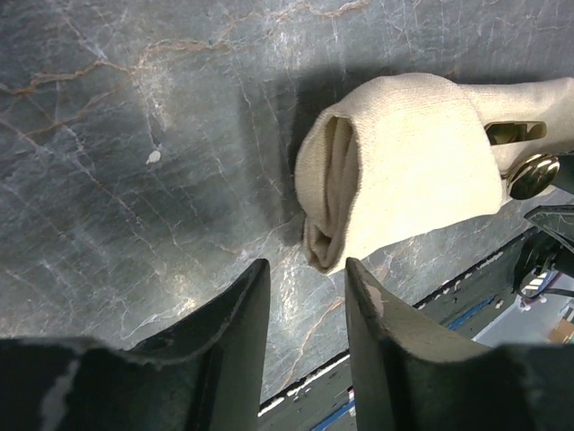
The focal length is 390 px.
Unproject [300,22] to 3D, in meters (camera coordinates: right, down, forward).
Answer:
(0.005, -0.067, 0.135)

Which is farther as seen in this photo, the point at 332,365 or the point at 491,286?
the point at 491,286

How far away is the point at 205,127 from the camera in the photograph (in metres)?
0.13

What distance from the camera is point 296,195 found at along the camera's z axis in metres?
0.17

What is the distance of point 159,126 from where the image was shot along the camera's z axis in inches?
4.81

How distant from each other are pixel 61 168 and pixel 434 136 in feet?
0.46

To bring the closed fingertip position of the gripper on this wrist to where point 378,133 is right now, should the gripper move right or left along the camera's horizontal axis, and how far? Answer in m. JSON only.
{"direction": "right", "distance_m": 0.027}

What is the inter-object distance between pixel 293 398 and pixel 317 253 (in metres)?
0.12

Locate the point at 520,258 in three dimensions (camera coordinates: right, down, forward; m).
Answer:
(0.256, 0.047, 0.406)

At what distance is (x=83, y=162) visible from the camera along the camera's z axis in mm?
114

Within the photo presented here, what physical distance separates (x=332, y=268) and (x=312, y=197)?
0.03 metres

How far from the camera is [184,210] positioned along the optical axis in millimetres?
140

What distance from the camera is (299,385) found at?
241 mm

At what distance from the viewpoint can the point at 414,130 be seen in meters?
0.16

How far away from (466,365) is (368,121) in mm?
110

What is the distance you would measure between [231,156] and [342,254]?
5.9 centimetres

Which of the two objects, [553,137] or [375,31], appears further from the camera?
[553,137]

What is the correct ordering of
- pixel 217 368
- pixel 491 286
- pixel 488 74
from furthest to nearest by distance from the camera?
pixel 491 286
pixel 488 74
pixel 217 368

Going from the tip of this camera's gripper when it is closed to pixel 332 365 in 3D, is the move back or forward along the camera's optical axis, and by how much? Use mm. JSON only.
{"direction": "forward", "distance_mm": 107}

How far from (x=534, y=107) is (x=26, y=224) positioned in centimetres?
26.0

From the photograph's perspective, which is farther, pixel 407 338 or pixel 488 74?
pixel 488 74

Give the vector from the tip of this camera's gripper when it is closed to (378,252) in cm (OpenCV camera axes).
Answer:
(4.8, 0.3, 8.1)

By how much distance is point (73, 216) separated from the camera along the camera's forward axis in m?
0.12

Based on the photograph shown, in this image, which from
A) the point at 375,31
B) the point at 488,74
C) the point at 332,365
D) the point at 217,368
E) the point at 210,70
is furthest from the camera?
the point at 332,365

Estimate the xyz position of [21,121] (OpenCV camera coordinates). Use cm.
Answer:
(-6.7, -2.4, 10.2)

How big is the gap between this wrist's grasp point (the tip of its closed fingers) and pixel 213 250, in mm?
37

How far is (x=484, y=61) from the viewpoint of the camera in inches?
8.31
